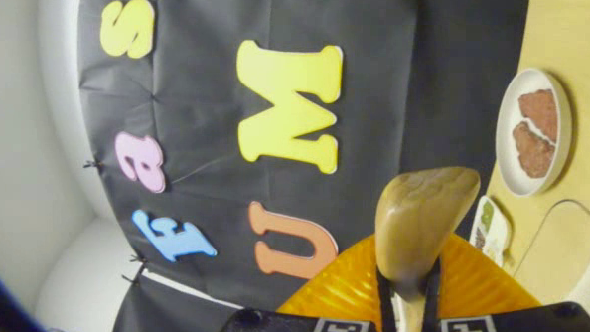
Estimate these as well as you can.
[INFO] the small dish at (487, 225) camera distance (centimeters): 57.3
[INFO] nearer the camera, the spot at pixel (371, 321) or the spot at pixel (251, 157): spot at pixel (371, 321)
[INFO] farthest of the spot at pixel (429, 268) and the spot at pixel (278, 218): spot at pixel (278, 218)
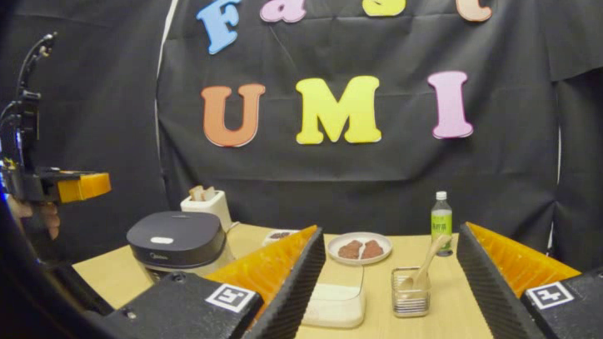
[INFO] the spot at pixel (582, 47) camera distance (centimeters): 42.8
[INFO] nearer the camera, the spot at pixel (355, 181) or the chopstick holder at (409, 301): chopstick holder at (409, 301)
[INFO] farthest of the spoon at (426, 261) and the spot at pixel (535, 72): spot at pixel (535, 72)
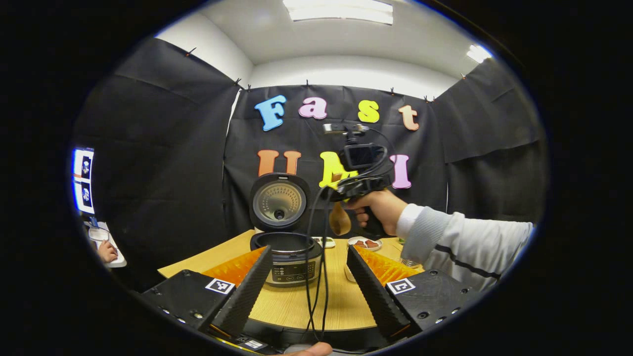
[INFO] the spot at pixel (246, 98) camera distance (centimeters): 108.5
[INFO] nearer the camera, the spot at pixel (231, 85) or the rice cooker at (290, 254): rice cooker at (290, 254)
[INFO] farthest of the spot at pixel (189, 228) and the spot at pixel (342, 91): spot at pixel (342, 91)
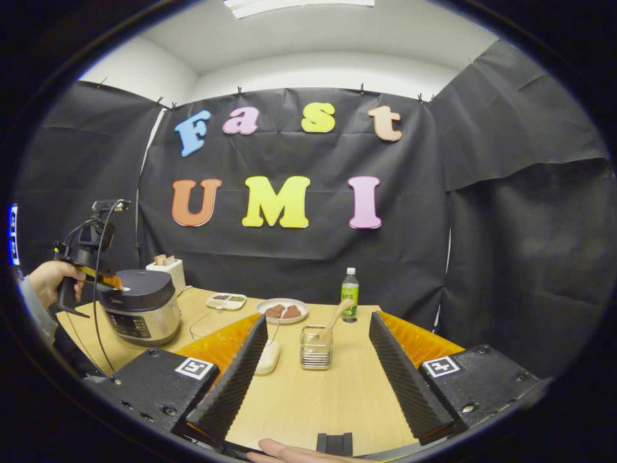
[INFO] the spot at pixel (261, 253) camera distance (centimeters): 106.6
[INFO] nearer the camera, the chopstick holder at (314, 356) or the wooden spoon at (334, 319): chopstick holder
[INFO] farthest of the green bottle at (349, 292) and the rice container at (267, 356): green bottle
